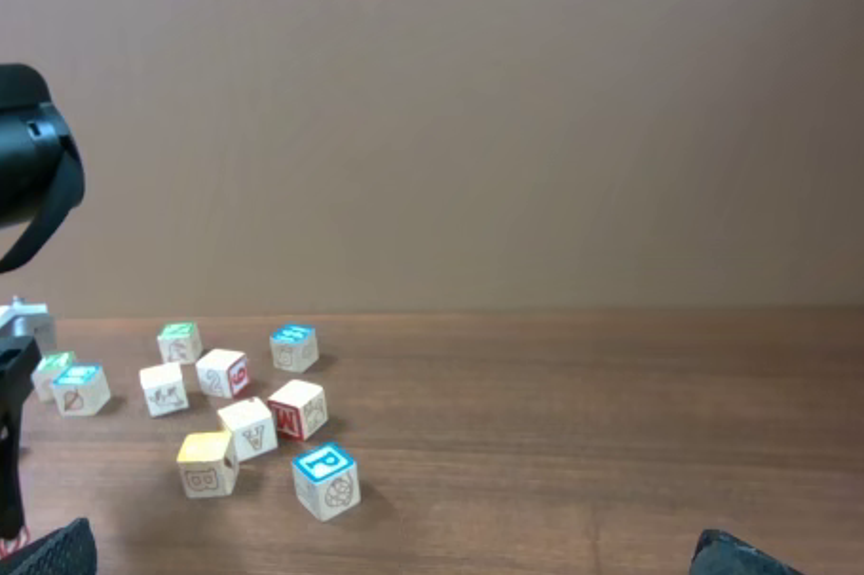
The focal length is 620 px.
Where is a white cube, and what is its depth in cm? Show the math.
Location: (244, 418)
Edge pixels: (240, 403), (259, 452)
Size in the image = √((259 - 240)² + (452 - 403)²) = 53 px
Physical size ≈ 3.7 cm
Depth = focal length × physical size / size in the image = 620 × 3.7 / 53 = 43.3 cm
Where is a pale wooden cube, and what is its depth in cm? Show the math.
Location: (206, 460)
Edge pixels: (205, 434), (211, 496)
Size in the image = √((211 - 205)² + (496 - 434)²) = 62 px
Physical size ≈ 4.0 cm
Depth = focal length × physical size / size in the image = 620 × 4.0 / 62 = 40.0 cm
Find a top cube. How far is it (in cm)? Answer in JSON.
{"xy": [295, 344], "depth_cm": 52.8}
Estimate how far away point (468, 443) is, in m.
0.430
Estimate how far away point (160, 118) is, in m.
0.582
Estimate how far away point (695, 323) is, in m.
0.570
